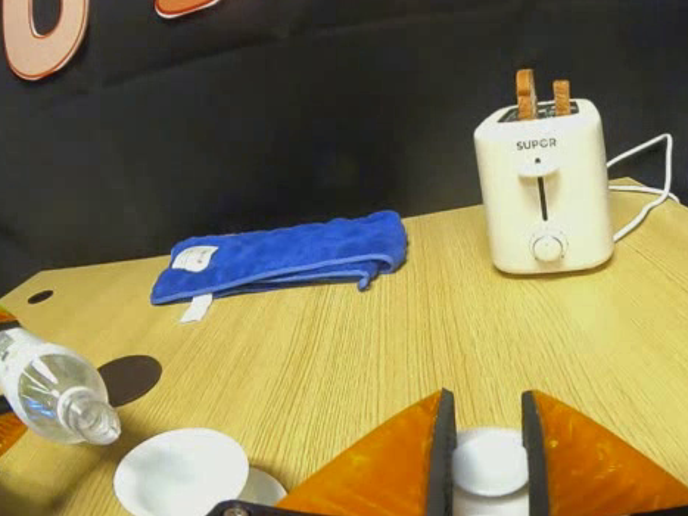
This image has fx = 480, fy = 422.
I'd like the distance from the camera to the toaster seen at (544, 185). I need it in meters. Somewhere near 0.397 m.
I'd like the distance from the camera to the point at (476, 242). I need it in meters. Somewhere near 0.580 m.
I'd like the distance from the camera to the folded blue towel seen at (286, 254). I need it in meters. Somewhere near 0.609 m.
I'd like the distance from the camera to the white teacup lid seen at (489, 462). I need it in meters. Somewhere near 0.122 m.
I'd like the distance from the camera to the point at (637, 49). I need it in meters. Somewhere near 0.513 m.
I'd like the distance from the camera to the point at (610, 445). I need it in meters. Somewhere near 0.104 m.
